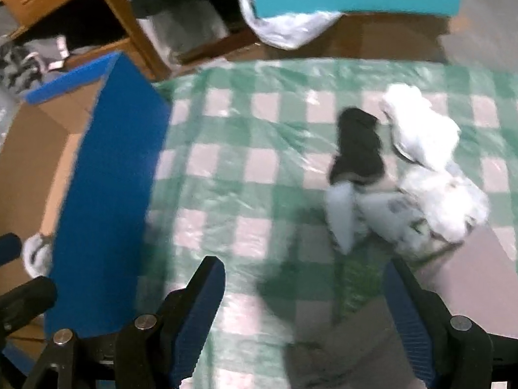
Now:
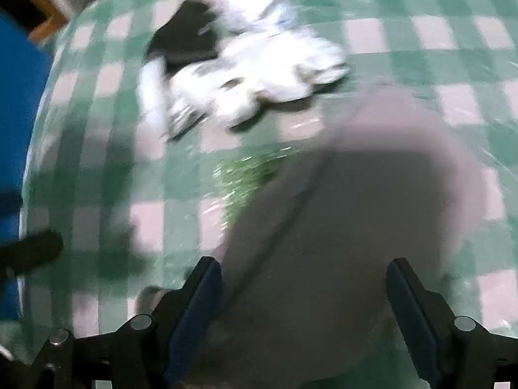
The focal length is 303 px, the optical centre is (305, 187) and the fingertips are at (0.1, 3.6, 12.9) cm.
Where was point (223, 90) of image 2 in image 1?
[411, 227]
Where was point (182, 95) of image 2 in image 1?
[365, 219]
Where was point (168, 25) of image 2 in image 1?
[348, 140]
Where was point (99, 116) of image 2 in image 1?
[254, 204]
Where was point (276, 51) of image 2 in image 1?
[452, 200]
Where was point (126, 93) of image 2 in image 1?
[286, 188]
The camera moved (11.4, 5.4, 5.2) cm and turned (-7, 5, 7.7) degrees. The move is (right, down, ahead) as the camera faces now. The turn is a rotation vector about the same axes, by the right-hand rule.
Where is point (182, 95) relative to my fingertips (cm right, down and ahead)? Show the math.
Same point in image 1: (365, 219)
Lens distortion: too large to triangulate
Depth by eye ≈ 18.6 cm
Right of the camera ≈ -8.3 cm
Down from the camera ≈ -6.2 cm
Offset = (right, down, depth) - fingertips = (-8.3, -6.2, 18.6) - (0.1, 3.6, 12.9) = (-8.4, -9.8, 5.7) cm
Between the fingers? no
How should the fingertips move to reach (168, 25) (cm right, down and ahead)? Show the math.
Same point in image 1: (348, 140)
Lens distortion: too large to triangulate
Depth by eye ≈ 19.2 cm
Right of the camera ≈ -10.5 cm
Down from the camera ≈ -12.5 cm
Offset = (right, down, depth) - fingertips = (-10.5, -12.5, 19.2) - (0.1, 3.6, 12.9) = (-10.6, -16.1, 6.3) cm
Between the fingers? no
